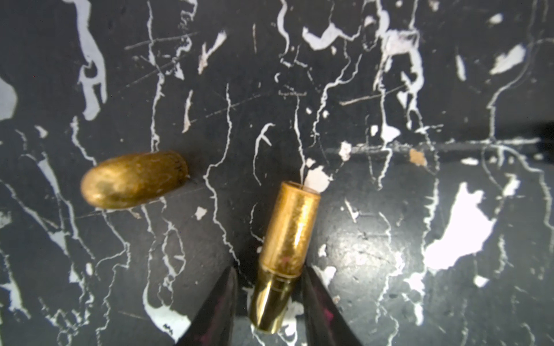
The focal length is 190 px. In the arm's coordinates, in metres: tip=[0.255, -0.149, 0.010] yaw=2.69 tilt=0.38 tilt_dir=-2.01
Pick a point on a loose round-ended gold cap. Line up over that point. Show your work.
Loose round-ended gold cap: at (132, 179)
Going straight down, the gripper lands at: (271, 278)
Error right in the picture ~ -0.045 m
Error up in the picture ~ 0.050 m
Picture right, in the arm's axes = (cos(yaw), sin(yaw)) = (cos(2.69), sin(2.69)) = (-0.900, 0.436)
Picture up, in the arm's axes = (-sin(yaw), cos(yaw)) = (-0.436, -0.900)
Move = error right * picture right + error up * picture up = -0.045 * (-0.900, 0.436) + 0.050 * (-0.436, -0.900) = (0.019, -0.065) m
Goal = tip + move = (0.255, -0.149) + (0.019, -0.065) = (0.274, -0.214) m
Distance to move = sqrt(0.019**2 + (-0.065)**2) = 0.068 m
Lined up before moving (within 0.02 m)? 0.068 >= 0.02, so no
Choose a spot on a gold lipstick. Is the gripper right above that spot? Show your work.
Gold lipstick: at (285, 254)
Going straight down, the gripper lands at: (271, 278)
Error right in the picture ~ 0.006 m
Error up in the picture ~ 0.021 m
Picture right, in the arm's axes = (cos(yaw), sin(yaw)) = (cos(2.69), sin(2.69)) = (-0.900, 0.436)
Picture up, in the arm's axes = (-sin(yaw), cos(yaw)) = (-0.436, -0.900)
Move = error right * picture right + error up * picture up = 0.006 * (-0.900, 0.436) + 0.021 * (-0.436, -0.900) = (-0.015, -0.016) m
Goal = tip + move = (0.255, -0.149) + (-0.015, -0.016) = (0.240, -0.165) m
Distance to move = sqrt((-0.015)**2 + (-0.016)**2) = 0.022 m
Lined up (within 0.02 m)? 0.022 >= 0.02, so no
